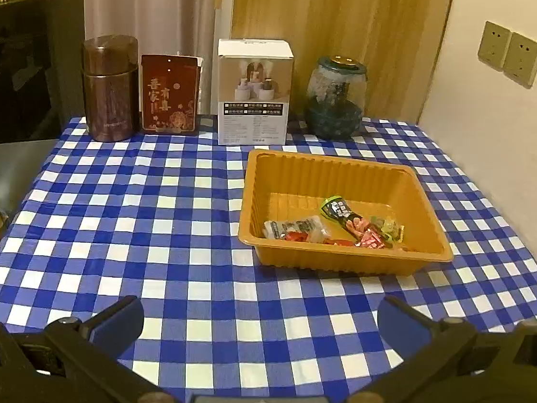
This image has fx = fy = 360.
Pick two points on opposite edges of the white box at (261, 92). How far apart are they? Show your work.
Actual size ≈ 13.0 cm
Edges: (218, 92), (290, 92)
Size in the image = 290 - 218 = 72 px
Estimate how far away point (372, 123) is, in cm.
83.3
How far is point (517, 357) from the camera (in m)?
0.067
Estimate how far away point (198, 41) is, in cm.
142.4
